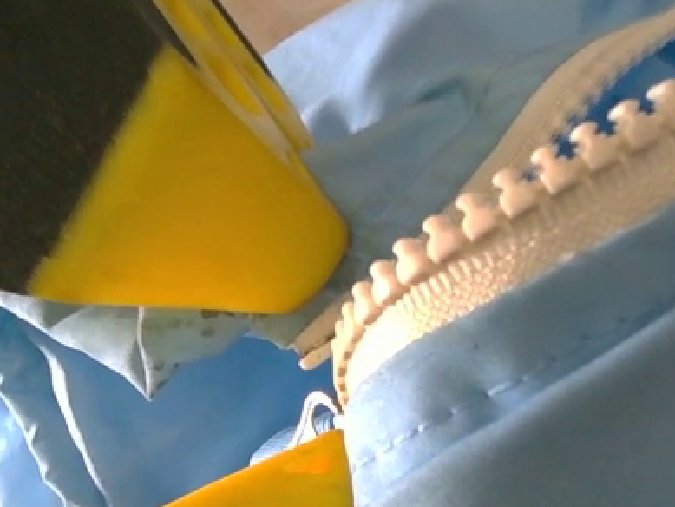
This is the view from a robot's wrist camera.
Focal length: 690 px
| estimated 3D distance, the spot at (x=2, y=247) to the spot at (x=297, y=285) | 3.9 cm. |
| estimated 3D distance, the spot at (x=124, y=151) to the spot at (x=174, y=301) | 2.2 cm. |
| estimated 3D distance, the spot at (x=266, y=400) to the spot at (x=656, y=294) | 15.6 cm. |
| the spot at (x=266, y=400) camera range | 19.9 cm. |
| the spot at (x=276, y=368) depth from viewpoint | 19.9 cm. |
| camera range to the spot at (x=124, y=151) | 7.8 cm. |
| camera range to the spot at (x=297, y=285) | 10.0 cm. |
